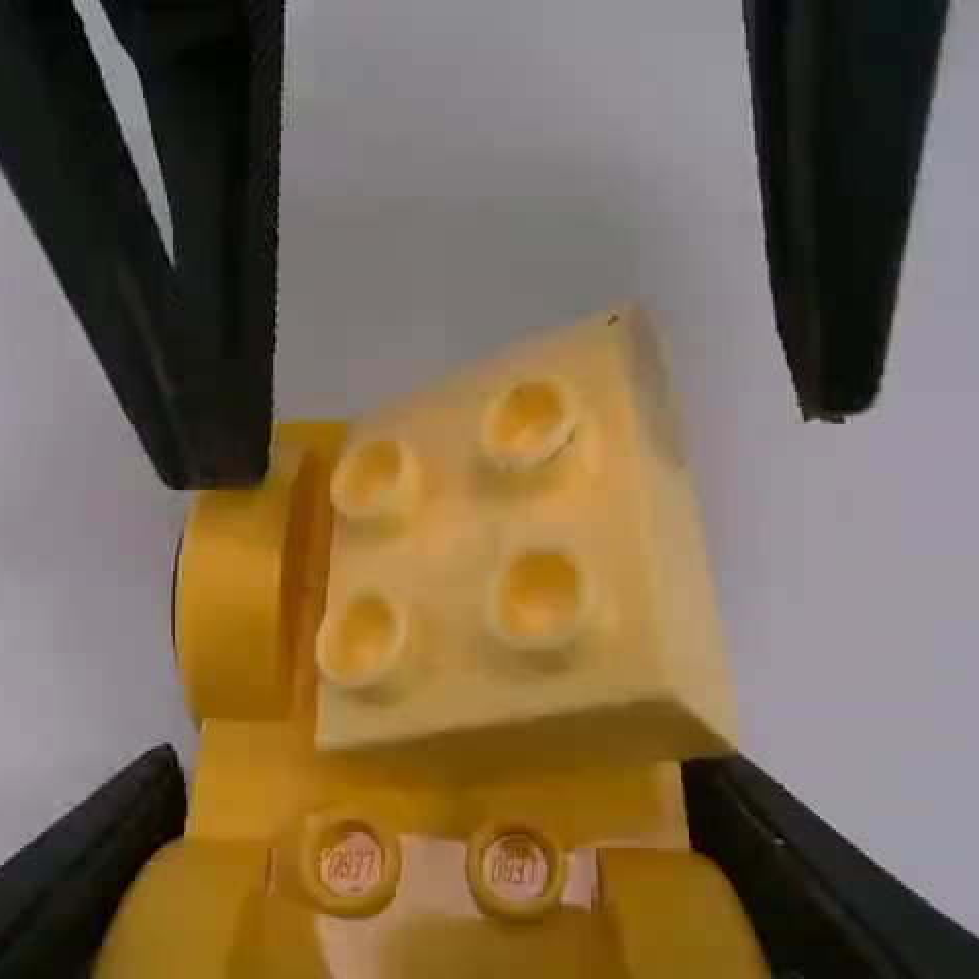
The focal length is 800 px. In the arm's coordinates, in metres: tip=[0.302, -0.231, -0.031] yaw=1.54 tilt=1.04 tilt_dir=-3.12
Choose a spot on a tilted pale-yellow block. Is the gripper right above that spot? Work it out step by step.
Tilted pale-yellow block: pixel (453, 539)
Going straight down, the gripper lands at: (433, 786)
Error right in the picture: about 0.005 m
Error up in the picture: about 0.012 m
Picture right, in the arm's axes = (cos(yaw), sin(yaw)) = (cos(1.54), sin(1.54)) = (0.031, 1.000)
Picture up, in the arm's axes = (-sin(yaw), cos(yaw)) = (-1.000, 0.031)
Move = error right * picture right + error up * picture up = 0.005 * (0.031, 1.000) + 0.012 * (-1.000, 0.031) = (-0.012, 0.005) m
Target = tip + move = (0.302, -0.231) + (-0.012, 0.005) = (0.290, -0.226) m
Distance to move = sqrt((-0.012)^2 + 0.005^2) = 0.013 m
Lined up (within 0.02 m)? 0.013 < 0.02, so yes
